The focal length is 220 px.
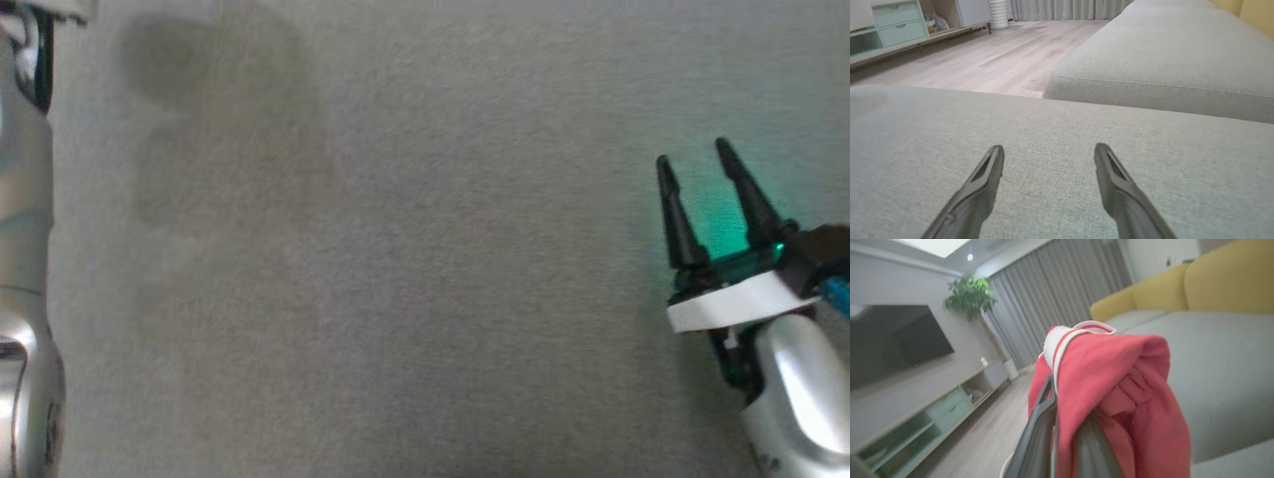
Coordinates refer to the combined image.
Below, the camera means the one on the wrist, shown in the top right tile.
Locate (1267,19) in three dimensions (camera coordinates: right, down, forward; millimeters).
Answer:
(724, -355, 832)

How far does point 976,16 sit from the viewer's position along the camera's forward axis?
8.580ft

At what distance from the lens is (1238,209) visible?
0.458 ft

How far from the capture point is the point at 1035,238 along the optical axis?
124 mm

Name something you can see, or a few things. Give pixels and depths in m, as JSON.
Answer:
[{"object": "pale wood floor", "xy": [991, 61], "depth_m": 1.862}, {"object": "long grey seat", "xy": [1186, 55], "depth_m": 0.493}, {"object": "low cabinet", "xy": [905, 26], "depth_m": 1.863}, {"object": "grey cushion", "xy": [868, 169], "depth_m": 0.181}]

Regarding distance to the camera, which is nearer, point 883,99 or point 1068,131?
point 1068,131

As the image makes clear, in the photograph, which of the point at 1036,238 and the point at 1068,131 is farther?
the point at 1068,131

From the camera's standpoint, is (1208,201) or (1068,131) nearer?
(1208,201)

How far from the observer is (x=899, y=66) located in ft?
6.158

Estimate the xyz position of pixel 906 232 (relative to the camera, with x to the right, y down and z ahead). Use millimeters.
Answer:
(-97, 71, 128)

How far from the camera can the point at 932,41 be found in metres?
2.569

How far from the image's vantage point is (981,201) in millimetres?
76

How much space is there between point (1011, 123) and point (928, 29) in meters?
2.534

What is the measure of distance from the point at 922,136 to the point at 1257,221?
282 mm

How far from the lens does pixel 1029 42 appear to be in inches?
92.79

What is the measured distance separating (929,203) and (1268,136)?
304mm

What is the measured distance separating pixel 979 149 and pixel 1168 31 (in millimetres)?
658

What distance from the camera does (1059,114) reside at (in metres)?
0.265
